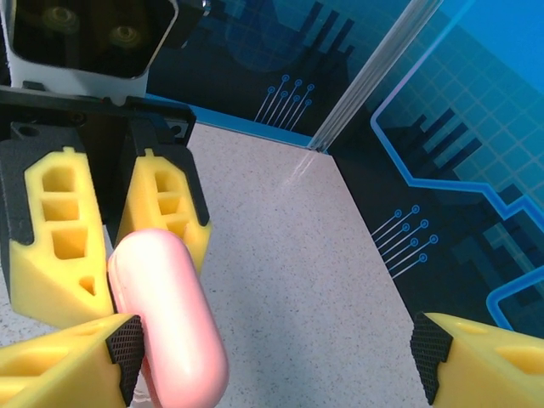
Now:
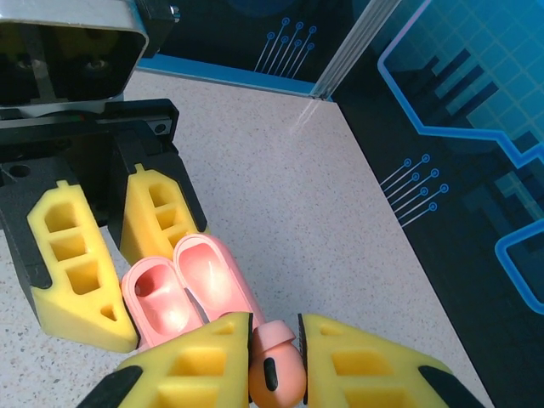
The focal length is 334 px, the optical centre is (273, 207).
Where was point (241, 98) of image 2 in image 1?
[239, 142]
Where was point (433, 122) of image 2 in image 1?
[422, 175]
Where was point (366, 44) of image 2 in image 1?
[360, 103]
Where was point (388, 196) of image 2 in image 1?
[378, 247]
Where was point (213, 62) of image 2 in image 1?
[216, 109]
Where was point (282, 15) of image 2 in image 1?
[282, 72]
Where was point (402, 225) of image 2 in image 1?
[393, 277]
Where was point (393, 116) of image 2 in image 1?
[385, 169]
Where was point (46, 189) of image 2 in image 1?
moved
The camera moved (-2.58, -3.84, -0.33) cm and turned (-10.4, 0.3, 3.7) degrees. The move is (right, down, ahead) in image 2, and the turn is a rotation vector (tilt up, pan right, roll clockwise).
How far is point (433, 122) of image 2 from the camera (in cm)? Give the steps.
Same point in image 1: (422, 175)
Lens distortion: small
With the camera's turn undone = (422, 175) rotated by (10.4, -0.3, -3.7) degrees = (421, 102)
Shift in y = 102 - 122 = -20 px
Pixels from centre = 102 - 207 = -105 px
Depth = (focal length * move down - pixels from centre * move ahead) / shift = (334 * (-3.84) - (-105) * (-0.33)) / (-20) = (-1282.56 - 34.65) / (-20) = -1317.21 / (-20) = 65.9 cm
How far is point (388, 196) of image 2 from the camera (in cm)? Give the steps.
Same point in image 1: (378, 247)
Lens distortion: small
With the camera's turn undone = (378, 247) rotated by (10.4, -0.3, -3.7) degrees = (376, 179)
Shift in y = 179 - 196 = -17 px
Pixels from centre = 179 - 207 = -28 px
Depth = (focal length * move down - pixels from centre * move ahead) / shift = (334 * (-3.84) - (-28) * (-0.33)) / (-17) = (-1282.56 - 9.24) / (-17) = -1291.8 / (-17) = 76.0 cm
